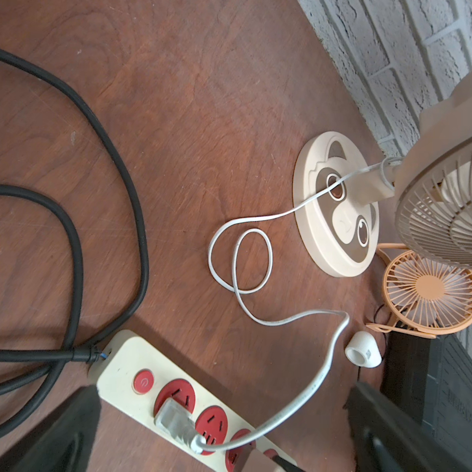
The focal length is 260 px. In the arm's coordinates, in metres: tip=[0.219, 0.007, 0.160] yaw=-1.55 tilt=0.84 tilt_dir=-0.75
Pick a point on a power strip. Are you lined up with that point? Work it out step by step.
Power strip: at (120, 368)
Going straight down, the gripper lands at: (114, 325)
Gap right in the image ≈ -0.001 m
Gap up in the image ≈ -0.026 m
Image right, in the arm's axes = (cos(yaw), sin(yaw)) = (cos(-1.55), sin(-1.55)) = (0.021, -1.000)
Image up, in the arm's axes = (-sin(yaw), cos(yaw)) = (1.000, 0.021)
Move = gap right × image right + gap up × image up = -0.001 × (0.021, -1.000) + (-0.026) × (1.000, 0.021) = (-0.026, 0.000) m
Goal = tip + move = (0.219, 0.007) + (-0.026, 0.000) = (0.193, 0.007) m
Length of the move = √((-0.026)² + 0.000²) = 0.026 m
Lined up (within 0.02 m)? 0.026 ≥ 0.02, so no
